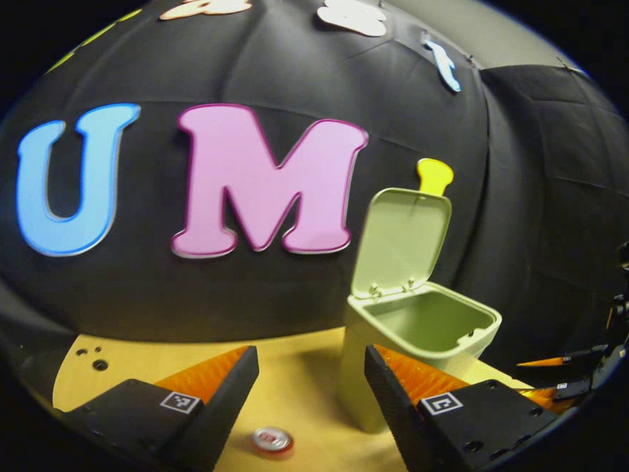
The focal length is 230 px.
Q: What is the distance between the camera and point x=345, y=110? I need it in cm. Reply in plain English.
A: The estimated depth of point x=345, y=110 from the camera is 40.8 centimeters.
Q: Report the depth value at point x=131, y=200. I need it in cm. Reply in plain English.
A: The distance from the camera to point x=131, y=200 is 30.5 centimeters.
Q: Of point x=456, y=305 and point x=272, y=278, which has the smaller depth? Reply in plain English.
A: In the depth comparison of point x=456, y=305 and point x=272, y=278, the closer one is point x=456, y=305.
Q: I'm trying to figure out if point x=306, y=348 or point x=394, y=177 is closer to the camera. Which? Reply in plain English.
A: In the depth comparison of point x=306, y=348 and point x=394, y=177, the closer one is point x=394, y=177.
